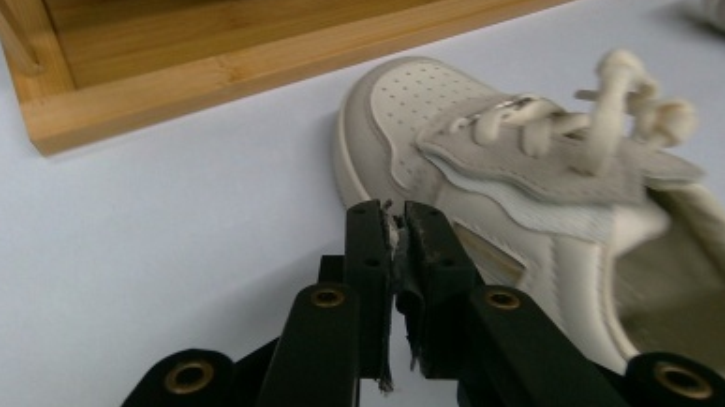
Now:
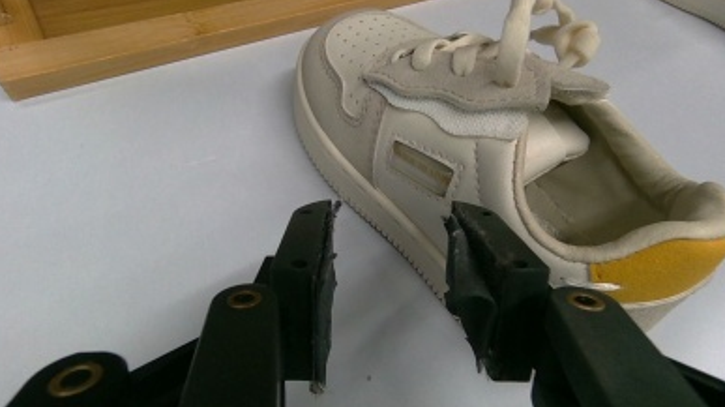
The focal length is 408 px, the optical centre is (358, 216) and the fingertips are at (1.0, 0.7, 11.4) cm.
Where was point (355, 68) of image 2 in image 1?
[405, 131]
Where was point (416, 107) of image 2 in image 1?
[481, 189]
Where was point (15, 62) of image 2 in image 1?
[47, 117]
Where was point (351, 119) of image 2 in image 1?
[402, 189]
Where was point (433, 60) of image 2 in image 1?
[499, 136]
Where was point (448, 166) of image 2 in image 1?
[519, 261]
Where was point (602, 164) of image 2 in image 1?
[682, 244]
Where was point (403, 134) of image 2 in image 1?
[464, 216]
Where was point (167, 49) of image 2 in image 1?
[200, 97]
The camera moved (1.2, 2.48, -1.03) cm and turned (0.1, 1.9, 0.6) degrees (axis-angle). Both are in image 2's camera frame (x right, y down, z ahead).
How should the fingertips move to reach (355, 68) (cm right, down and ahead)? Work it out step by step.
In image 1: (405, 131)
Lens distortion: small
With the camera's turn undone = (405, 131) rotated by (-0.1, -1.9, -0.6) degrees = (390, 132)
Parallax in y = 132 − 68 = 64 px
Pixels from centre = 132 − 216 = -84 px
Depth = (focal length × move down − pixels from centre × move ahead) ÷ parallax = (408 × 2.48 − (-84) × (-1.03)) ÷ 64 = (1011.84 − 86.52) ÷ 64 = 925.32 ÷ 64 = 14.5 cm
Right of the camera = (x − centre x) × depth ÷ focal length = (355 − 358) × 14.5 ÷ 408 = -0.1 cm
Down from the camera = (y − centre y) × depth ÷ focal length = (68 − 216) × 14.5 ÷ 408 = -5.3 cm
From the fingertips = (right, down, depth) − fingertips = (-0.1, -5.3, 14.5) − (1.0, 0.7, 11.4) = (-1.1, -6.0, 3.1) cm
Would closing now pinch that exact spot? no
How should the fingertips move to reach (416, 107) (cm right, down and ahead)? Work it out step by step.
In image 1: (481, 189)
Lens distortion: small
With the camera's turn undone = (481, 189) rotated by (-0.1, -1.9, -0.6) degrees = (466, 189)
Parallax in y = 189 − 107 = 82 px
Pixels from centre = 189 − 216 = -27 px
Depth = (focal length × move down − pixels from centre × move ahead) ÷ parallax = (408 × 2.48 − (-27) × (-1.03)) ÷ 82 = (1011.84 − 27.81) ÷ 82 = 984.03 ÷ 82 = 12.0 cm
Right of the camera = (x − centre x) × depth ÷ focal length = (416 − 358) × 12.0 ÷ 408 = 1.7 cm
Down from the camera = (y − centre y) × depth ÷ focal length = (107 − 216) × 12.0 ÷ 408 = -3.2 cm
From the fingertips = (right, down, depth) − fingertips = (1.7, -3.2, 12.0) − (1.0, 0.7, 11.4) = (0.7, -3.9, 0.6) cm
Would closing now pinch that exact spot? no
